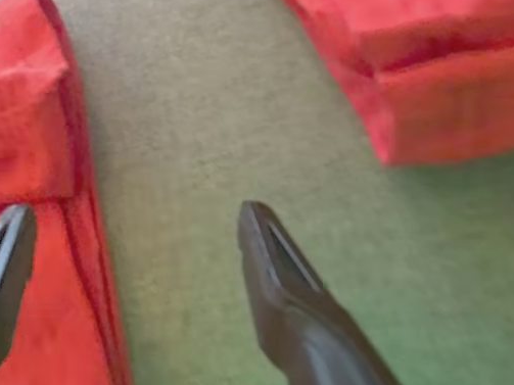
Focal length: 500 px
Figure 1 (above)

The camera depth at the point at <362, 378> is 72 millimetres.
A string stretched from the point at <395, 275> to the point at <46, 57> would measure 113 millimetres.
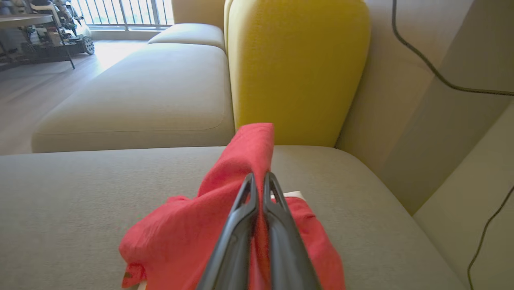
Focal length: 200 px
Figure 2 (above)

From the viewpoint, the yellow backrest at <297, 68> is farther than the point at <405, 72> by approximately 77 millimetres.
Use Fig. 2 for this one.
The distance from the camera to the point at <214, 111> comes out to 617 millimetres.
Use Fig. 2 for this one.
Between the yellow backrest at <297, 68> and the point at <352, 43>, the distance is 125 millimetres.
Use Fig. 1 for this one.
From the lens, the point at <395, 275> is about 131 millimetres away.
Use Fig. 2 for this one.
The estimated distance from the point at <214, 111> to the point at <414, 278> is 586 millimetres.
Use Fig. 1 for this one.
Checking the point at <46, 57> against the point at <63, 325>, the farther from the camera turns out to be the point at <46, 57>.
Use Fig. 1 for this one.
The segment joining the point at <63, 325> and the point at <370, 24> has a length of 100 millimetres.
